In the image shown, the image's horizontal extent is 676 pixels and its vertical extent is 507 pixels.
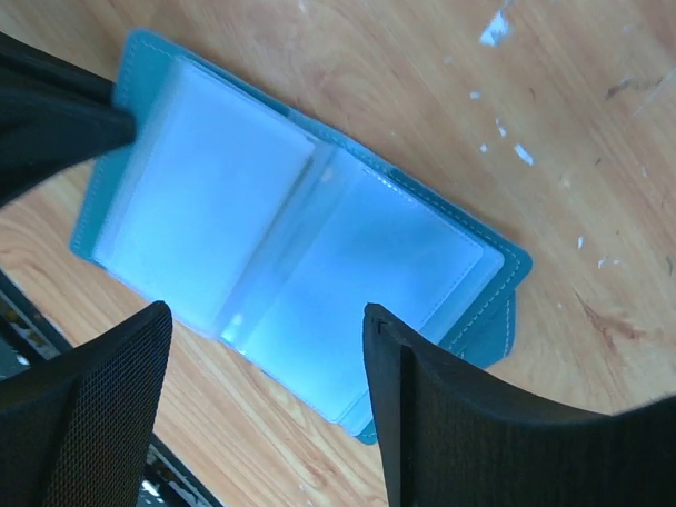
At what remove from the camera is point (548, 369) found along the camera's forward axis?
198mm

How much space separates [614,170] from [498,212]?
0.038 meters

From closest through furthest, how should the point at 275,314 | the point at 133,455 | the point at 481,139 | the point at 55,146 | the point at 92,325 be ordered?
1. the point at 133,455
2. the point at 55,146
3. the point at 481,139
4. the point at 275,314
5. the point at 92,325

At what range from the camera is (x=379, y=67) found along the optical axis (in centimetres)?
16.5

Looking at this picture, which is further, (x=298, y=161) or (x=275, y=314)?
(x=275, y=314)

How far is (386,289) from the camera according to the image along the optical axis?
18.0cm

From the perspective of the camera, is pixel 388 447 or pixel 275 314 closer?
pixel 388 447

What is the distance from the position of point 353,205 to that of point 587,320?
0.324 ft

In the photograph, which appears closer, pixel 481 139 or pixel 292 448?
pixel 481 139

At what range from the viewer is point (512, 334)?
0.186 m

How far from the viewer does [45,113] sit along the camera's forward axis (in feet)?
0.449

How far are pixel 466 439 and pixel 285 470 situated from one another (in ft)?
0.625

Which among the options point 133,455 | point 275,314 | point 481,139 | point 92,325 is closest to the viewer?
point 133,455

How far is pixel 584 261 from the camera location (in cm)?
18.1

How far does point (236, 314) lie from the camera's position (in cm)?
19.3

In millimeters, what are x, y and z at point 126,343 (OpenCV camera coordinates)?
(-47, 20, 102)

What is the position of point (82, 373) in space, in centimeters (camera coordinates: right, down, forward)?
(-4.7, 2.2, 8.4)

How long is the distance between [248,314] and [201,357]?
0.042 meters

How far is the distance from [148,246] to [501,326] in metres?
0.139

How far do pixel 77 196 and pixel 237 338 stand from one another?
0.302 feet

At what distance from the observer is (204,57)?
0.169m

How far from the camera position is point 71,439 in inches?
2.96

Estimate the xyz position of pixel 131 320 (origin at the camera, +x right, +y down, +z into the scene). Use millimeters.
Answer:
(-54, 18, 120)
